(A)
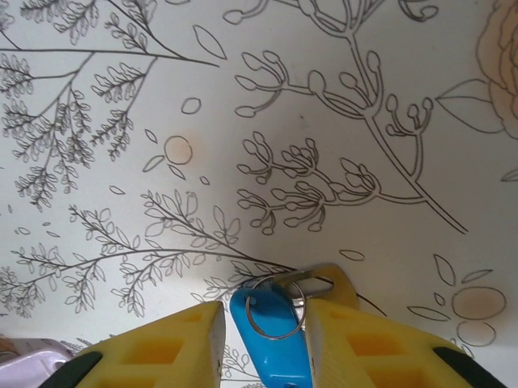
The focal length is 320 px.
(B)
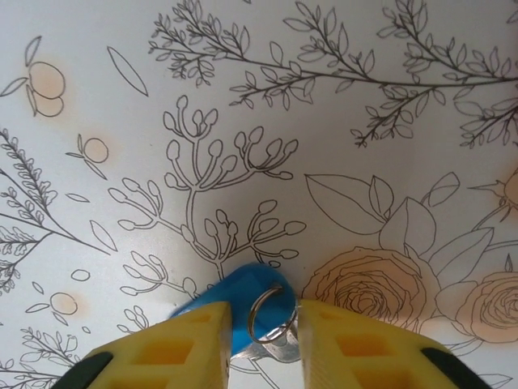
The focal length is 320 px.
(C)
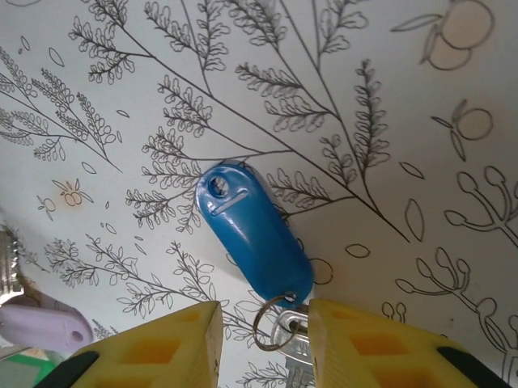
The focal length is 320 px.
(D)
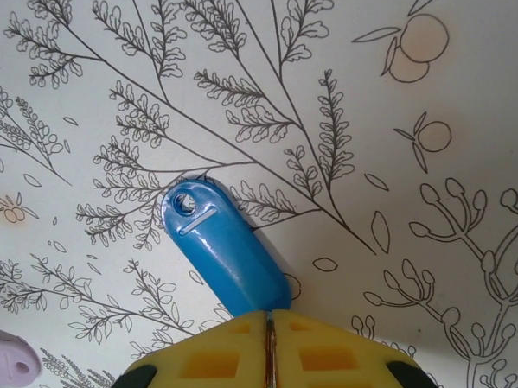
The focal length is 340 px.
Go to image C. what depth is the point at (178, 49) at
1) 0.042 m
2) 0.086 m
2)
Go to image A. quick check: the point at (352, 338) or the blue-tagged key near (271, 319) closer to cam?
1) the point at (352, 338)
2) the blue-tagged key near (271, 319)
1)
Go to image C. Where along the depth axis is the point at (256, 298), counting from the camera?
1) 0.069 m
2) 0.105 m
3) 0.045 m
2)
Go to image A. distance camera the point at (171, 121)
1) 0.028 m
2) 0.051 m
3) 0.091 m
3)
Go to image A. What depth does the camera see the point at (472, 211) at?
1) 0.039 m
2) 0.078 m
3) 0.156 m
2)
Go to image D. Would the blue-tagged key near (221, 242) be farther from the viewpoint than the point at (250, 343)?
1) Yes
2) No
1)
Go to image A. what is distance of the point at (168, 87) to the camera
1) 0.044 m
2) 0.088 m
2)
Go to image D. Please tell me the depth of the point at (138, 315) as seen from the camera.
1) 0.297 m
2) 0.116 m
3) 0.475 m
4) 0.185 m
2)
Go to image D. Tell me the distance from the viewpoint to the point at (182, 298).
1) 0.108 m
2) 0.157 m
1)
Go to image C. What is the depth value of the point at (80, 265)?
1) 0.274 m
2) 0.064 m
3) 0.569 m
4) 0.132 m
4)
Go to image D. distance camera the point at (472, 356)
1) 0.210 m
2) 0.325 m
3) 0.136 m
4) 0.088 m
4)
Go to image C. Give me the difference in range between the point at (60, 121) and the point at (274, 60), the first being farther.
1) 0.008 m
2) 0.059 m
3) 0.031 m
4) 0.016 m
3)
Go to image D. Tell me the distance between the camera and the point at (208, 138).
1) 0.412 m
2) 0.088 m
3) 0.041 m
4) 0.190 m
2)
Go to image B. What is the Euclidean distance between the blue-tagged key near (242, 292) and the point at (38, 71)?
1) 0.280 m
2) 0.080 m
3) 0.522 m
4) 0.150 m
2)
